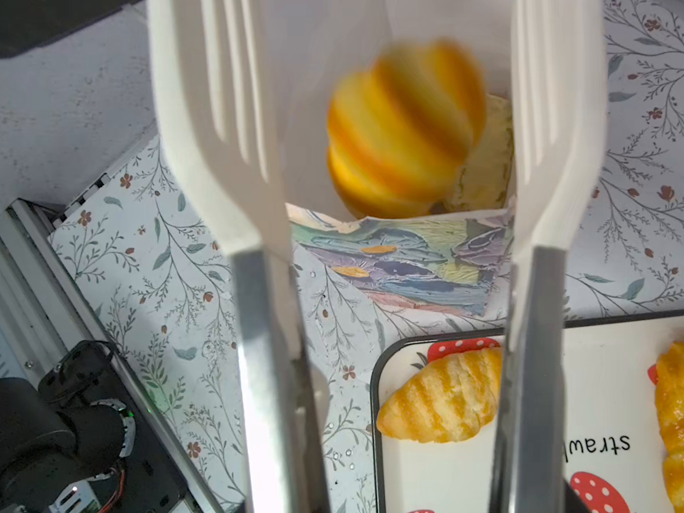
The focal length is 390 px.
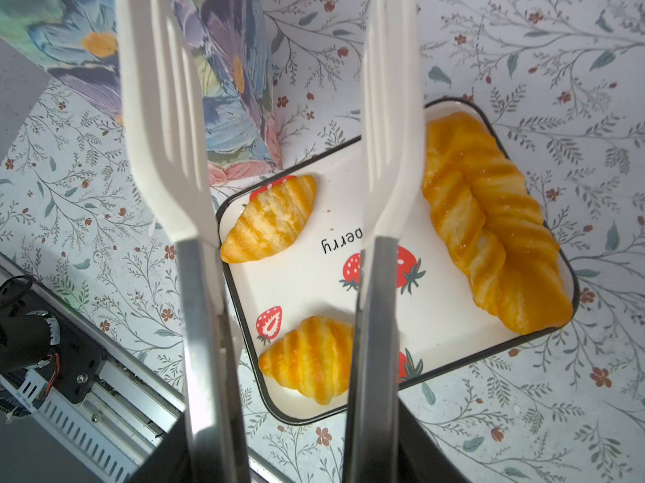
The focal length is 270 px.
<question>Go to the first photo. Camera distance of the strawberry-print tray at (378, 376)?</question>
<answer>38.0 centimetres</answer>
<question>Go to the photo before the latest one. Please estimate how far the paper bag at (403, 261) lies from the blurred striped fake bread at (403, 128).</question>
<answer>7.9 centimetres</answer>
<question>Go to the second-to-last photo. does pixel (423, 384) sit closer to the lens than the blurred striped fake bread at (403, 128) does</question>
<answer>no</answer>
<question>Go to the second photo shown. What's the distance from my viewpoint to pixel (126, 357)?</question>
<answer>33.7 centimetres</answer>
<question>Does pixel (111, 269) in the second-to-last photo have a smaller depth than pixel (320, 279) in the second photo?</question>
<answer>no</answer>
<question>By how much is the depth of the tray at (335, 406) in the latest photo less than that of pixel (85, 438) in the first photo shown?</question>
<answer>9.5 centimetres</answer>
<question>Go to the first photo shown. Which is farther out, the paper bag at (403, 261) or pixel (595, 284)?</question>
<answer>pixel (595, 284)</answer>
